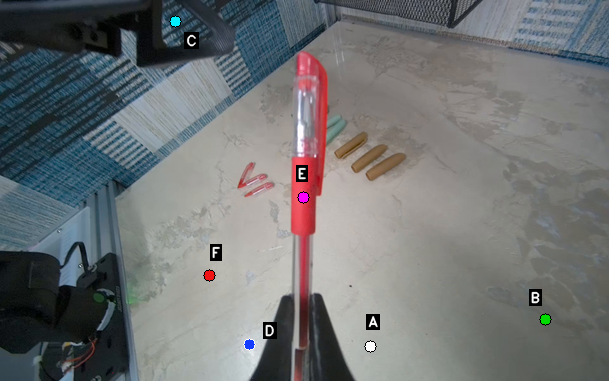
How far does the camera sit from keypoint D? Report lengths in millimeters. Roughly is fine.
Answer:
252 mm
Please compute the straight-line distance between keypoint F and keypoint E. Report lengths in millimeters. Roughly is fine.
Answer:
292 mm
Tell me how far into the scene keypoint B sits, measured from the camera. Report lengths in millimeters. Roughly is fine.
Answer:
190 mm
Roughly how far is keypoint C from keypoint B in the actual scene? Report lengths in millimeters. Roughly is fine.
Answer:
693 mm
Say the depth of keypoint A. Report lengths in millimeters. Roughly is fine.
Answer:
217 mm
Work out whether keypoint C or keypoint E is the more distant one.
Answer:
keypoint C
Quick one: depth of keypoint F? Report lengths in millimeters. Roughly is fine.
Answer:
314 mm
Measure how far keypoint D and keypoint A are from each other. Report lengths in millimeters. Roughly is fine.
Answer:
136 mm
